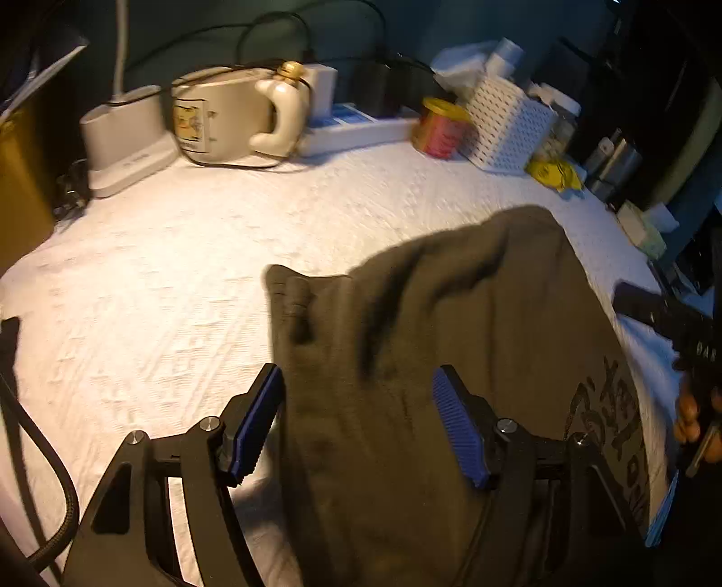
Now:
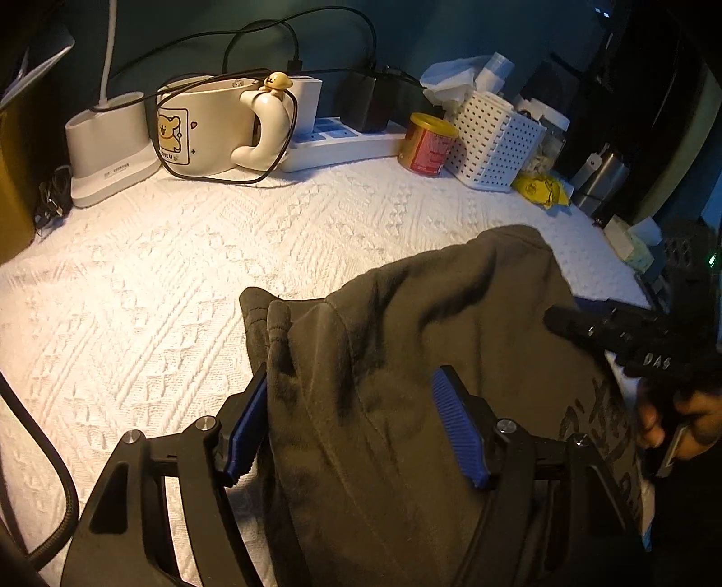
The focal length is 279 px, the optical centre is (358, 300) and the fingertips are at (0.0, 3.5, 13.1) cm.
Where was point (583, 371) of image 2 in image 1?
[594, 349]
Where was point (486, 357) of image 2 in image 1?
[499, 330]
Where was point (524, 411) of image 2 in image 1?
[535, 389]
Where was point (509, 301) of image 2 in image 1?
[520, 278]
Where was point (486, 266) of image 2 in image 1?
[498, 244]
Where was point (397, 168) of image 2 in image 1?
[412, 152]
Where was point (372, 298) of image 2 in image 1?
[390, 273]
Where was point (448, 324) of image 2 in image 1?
[463, 298]
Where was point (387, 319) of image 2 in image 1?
[405, 292]
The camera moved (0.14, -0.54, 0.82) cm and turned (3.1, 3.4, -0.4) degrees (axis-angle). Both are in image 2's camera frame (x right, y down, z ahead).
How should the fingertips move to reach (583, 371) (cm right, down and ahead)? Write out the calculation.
Same point in image 1: (594, 349)
Lens distortion: too large to triangulate
Depth ≈ 14.8 cm
Right of the camera ≈ 16.3 cm
Down from the camera ≈ 5.2 cm
Offset = (right, down, depth) − fingertips = (16.3, 5.2, 14.8) − (0.0, 3.5, 13.1) = (16.3, 1.7, 1.7) cm
Between the fingers? no
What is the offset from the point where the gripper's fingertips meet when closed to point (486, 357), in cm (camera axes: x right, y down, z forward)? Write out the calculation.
Same point in image 1: (499, 330)
Lens distortion: too large to triangulate
Depth ≈ 13.8 cm
Right of the camera ≈ 7.0 cm
Down from the camera ≈ 3.1 cm
Offset = (right, down, depth) − fingertips = (7.0, 3.1, 13.8) − (0.0, 3.5, 13.1) = (7.0, -0.4, 0.7) cm
Between the fingers? no
